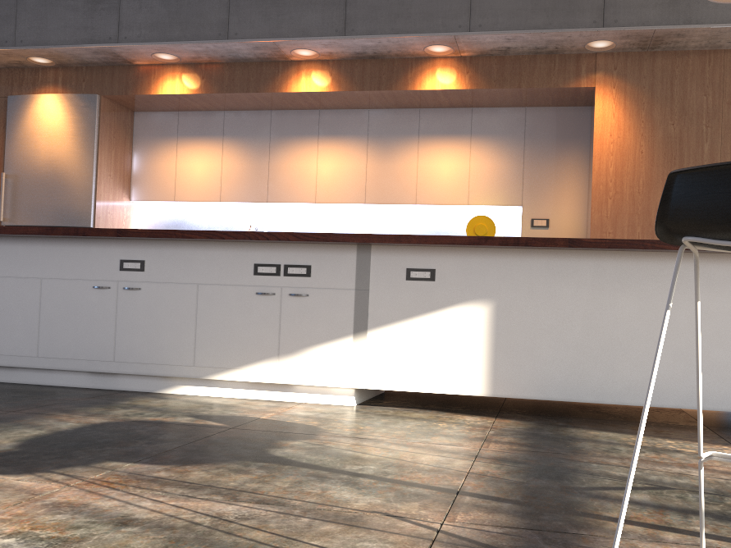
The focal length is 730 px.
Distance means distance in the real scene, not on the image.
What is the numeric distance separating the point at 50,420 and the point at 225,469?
1.28m

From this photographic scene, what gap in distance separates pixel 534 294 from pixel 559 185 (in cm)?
286

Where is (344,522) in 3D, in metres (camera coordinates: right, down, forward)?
(-0.05, 0.64, 1.85)

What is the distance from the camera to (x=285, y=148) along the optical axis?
708cm

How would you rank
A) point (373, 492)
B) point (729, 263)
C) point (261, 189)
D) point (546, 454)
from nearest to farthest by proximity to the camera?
point (373, 492)
point (546, 454)
point (729, 263)
point (261, 189)

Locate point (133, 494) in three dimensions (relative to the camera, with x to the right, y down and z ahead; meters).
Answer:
(-0.66, 0.62, 2.08)

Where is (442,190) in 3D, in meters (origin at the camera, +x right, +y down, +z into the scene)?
(0.71, -0.77, 6.68)

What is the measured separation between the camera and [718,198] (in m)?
1.23

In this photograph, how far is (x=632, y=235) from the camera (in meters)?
5.72

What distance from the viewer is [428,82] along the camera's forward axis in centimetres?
622

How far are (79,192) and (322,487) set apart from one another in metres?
5.51

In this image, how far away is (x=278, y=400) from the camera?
4216 mm

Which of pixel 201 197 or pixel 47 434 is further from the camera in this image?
pixel 201 197

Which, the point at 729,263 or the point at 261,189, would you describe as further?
the point at 261,189

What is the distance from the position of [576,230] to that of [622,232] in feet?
2.16

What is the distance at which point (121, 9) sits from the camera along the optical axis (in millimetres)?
6407

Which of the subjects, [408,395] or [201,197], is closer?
[408,395]

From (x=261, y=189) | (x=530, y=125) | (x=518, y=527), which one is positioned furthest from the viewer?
(x=261, y=189)

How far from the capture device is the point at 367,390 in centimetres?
439

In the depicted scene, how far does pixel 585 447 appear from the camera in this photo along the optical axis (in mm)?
3025

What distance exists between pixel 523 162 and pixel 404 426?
3737mm

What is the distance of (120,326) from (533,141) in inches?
155

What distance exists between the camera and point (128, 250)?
4438 mm
